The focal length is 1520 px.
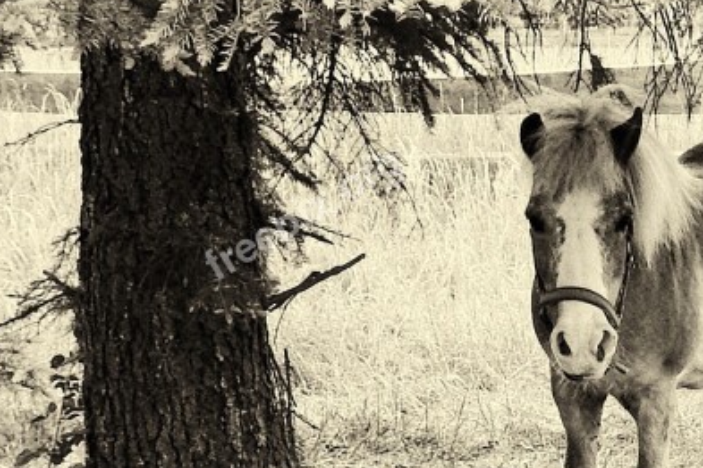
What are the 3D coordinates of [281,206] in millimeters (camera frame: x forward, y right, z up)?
(5360, -247, 98)

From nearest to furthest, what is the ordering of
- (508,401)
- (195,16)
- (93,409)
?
(195,16) → (93,409) → (508,401)

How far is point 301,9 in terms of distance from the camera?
4.24 meters

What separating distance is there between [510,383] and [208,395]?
13.6 feet

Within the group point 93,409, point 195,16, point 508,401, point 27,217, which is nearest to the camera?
point 195,16

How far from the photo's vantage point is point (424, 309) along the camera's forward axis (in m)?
9.58

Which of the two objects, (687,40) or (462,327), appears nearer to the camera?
(687,40)

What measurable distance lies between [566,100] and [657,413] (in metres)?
1.14

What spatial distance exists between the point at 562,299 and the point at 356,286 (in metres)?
5.42

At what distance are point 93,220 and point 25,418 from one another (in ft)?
8.86

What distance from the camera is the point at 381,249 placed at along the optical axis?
1017 centimetres

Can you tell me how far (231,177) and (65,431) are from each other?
1.34 m

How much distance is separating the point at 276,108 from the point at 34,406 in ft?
11.1

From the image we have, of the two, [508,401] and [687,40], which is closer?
[687,40]

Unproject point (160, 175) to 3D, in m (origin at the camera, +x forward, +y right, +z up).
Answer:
(4.88, -0.62, 0.19)

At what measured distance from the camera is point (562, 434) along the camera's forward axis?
8138 millimetres

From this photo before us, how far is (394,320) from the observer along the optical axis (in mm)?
9497

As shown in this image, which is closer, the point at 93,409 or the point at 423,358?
the point at 93,409

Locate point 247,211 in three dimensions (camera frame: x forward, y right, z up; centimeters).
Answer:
(507, -35, 7)

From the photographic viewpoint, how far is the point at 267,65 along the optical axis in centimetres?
519

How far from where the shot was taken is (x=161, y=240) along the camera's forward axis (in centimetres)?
485

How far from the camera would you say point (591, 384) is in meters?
5.13

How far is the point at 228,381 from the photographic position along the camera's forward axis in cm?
504
